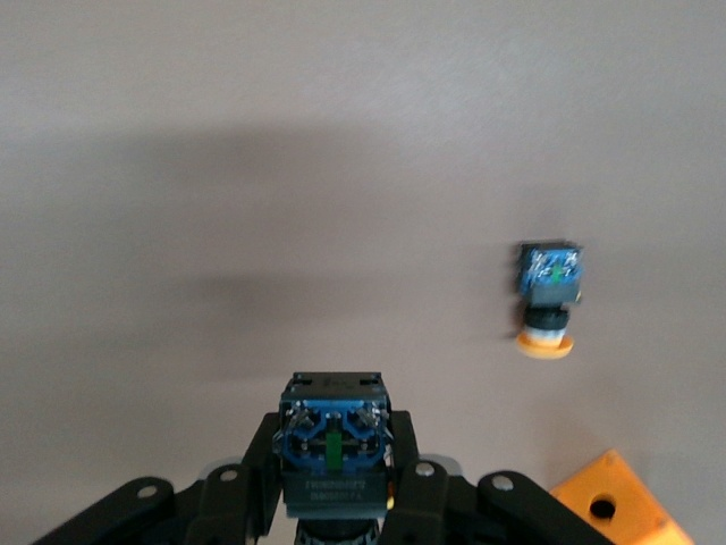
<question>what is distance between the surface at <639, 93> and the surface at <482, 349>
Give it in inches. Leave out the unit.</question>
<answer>8.0</answer>
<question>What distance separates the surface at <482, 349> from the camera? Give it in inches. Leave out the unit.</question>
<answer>13.3</answer>
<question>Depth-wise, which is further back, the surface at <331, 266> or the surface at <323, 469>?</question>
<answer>surface at <331, 266></answer>
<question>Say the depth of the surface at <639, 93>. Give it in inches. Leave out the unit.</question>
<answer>11.1</answer>
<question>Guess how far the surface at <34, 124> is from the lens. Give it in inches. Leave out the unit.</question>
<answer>10.8</answer>
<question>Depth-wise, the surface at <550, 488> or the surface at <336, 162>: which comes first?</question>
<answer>surface at <336, 162></answer>
